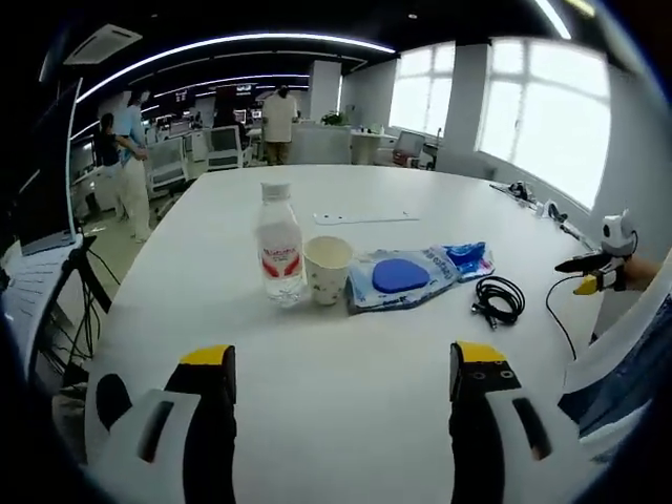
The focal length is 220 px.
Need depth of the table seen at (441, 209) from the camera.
2.3ft
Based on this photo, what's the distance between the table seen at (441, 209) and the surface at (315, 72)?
19.6ft
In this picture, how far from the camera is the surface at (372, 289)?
1.1ft
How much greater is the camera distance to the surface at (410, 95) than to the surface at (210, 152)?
4.2ft
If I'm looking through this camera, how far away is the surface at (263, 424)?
0.5ft
